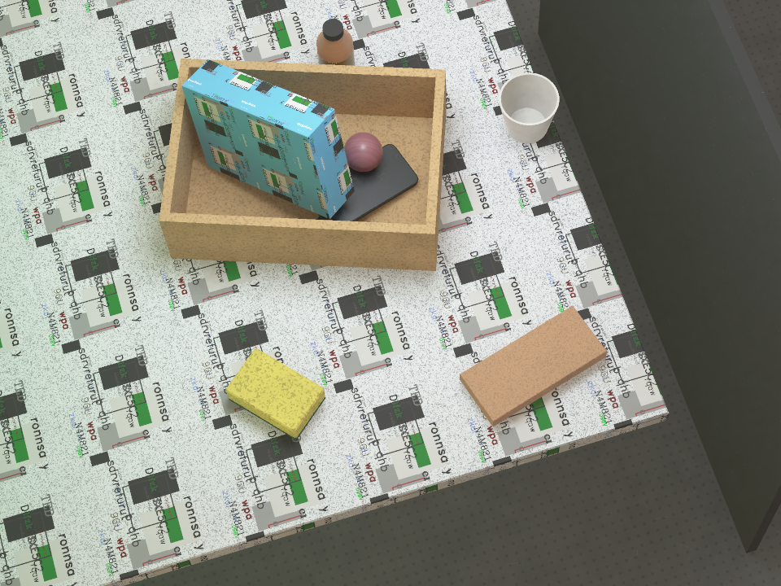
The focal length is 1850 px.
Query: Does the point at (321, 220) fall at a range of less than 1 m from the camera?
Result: No.
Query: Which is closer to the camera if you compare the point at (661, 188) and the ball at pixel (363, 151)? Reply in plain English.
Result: The ball at pixel (363, 151) is nearer.
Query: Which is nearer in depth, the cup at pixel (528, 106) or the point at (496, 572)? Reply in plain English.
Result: The cup at pixel (528, 106) is closer.
